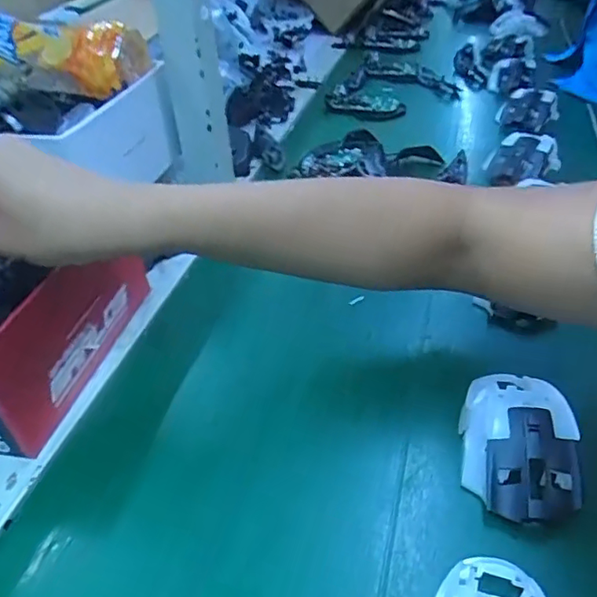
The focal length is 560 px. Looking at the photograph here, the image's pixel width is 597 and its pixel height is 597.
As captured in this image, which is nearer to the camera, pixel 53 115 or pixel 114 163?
pixel 53 115

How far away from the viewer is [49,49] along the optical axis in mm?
527

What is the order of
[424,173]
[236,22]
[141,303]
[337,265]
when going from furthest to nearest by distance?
[236,22], [424,173], [141,303], [337,265]

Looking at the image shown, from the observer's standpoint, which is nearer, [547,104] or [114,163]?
[114,163]

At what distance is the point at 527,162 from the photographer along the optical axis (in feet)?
1.976

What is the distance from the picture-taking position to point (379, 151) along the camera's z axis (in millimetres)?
664

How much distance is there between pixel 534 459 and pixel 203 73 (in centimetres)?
44.8

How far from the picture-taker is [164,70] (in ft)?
1.822

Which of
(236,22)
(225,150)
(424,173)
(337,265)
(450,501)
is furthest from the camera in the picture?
(236,22)

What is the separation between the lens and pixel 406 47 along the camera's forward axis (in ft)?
3.387

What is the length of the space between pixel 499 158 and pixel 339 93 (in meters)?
0.295

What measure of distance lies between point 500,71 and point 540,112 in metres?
0.149

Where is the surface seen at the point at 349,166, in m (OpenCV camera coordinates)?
(0.062, -0.149, 0.658)

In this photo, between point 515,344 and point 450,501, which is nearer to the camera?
point 450,501

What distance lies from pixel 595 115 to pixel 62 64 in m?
0.661

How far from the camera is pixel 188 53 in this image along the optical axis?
54.0 centimetres

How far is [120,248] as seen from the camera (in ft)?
1.114

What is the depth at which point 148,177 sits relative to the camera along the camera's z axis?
64.1 centimetres

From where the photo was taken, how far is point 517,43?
0.930 metres

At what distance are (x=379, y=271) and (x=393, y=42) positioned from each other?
0.840 metres

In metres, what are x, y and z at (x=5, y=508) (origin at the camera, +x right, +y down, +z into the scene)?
(-0.176, 0.128, 0.337)

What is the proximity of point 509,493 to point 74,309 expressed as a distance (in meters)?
0.311

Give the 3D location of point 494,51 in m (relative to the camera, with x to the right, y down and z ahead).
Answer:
(0.324, -0.399, 0.933)
